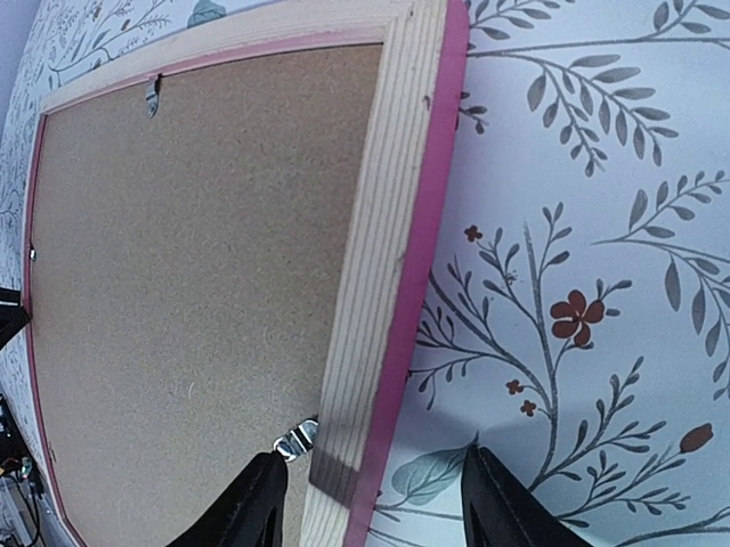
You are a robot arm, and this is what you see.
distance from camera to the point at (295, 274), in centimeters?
11.0 centimeters.

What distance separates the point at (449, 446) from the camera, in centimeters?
9.8 centimeters.

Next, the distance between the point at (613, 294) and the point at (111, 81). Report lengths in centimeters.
23.5 centimeters.

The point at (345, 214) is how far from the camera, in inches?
4.0 inches.

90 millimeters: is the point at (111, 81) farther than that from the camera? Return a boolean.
True

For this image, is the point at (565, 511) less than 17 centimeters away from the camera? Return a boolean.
True

